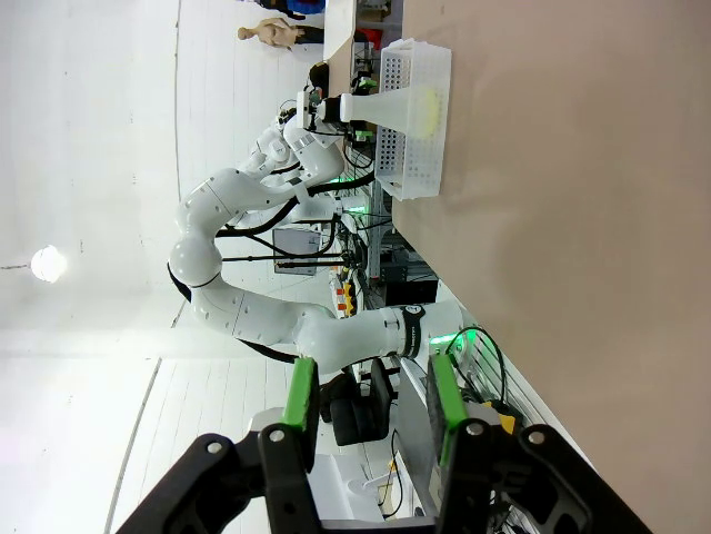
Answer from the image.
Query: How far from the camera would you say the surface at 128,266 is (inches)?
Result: 175.8 in
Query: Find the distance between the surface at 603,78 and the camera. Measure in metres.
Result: 0.298 m
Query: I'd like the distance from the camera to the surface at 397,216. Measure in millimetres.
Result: 1001 mm
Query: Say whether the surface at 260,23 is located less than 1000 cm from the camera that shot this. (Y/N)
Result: Y
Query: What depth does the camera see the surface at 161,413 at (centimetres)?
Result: 287.6 cm
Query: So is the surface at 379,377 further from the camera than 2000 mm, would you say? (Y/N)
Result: Y
